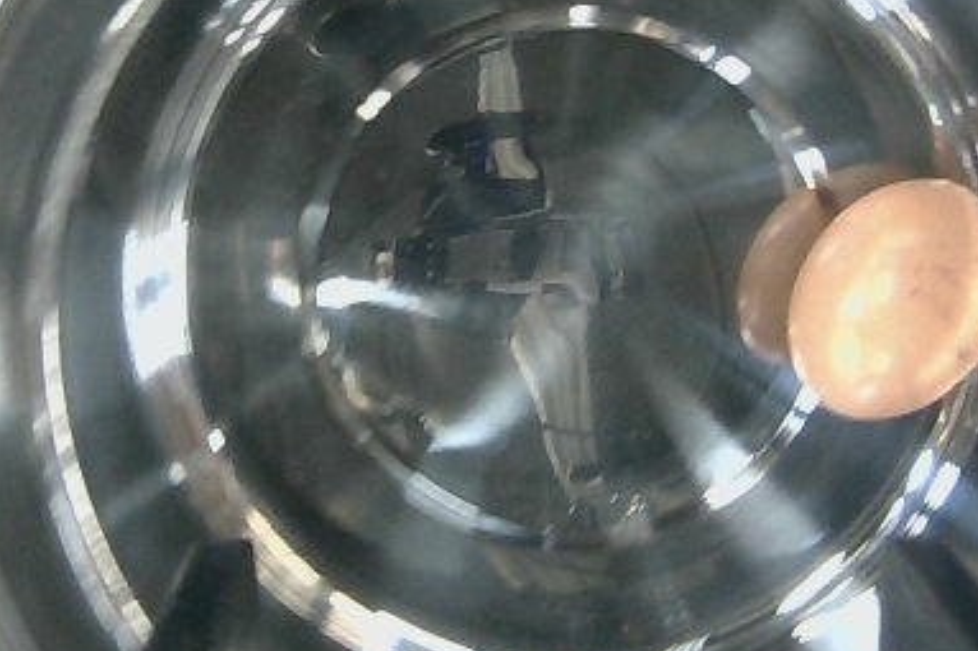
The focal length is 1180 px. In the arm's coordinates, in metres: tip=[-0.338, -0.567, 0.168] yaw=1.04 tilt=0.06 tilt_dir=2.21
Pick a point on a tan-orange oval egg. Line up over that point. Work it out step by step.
Tan-orange oval egg: pixel (900, 305)
Where the gripper would land: (509, 364)
Error right in the picture ≈ 0.088 m
Error up in the picture ≈ 0.018 m
Picture right, in the arm's axes = (cos(yaw), sin(yaw)) = (cos(1.04), sin(1.04)) = (0.506, 0.862)
Picture up, in the arm's axes = (-sin(yaw), cos(yaw)) = (-0.862, 0.506)
Move = error right × picture right + error up × picture up = 0.088 × (0.506, 0.862) + 0.018 × (-0.862, 0.506) = (0.029, 0.085) m
Target = tip + move = (-0.338, -0.567) + (0.029, 0.085) = (-0.309, -0.482) m
Distance to move = √(0.029² + 0.085²) = 0.090 m
Lined up to begin with (within 0.02 m)? 0.090 ≥ 0.02, so no
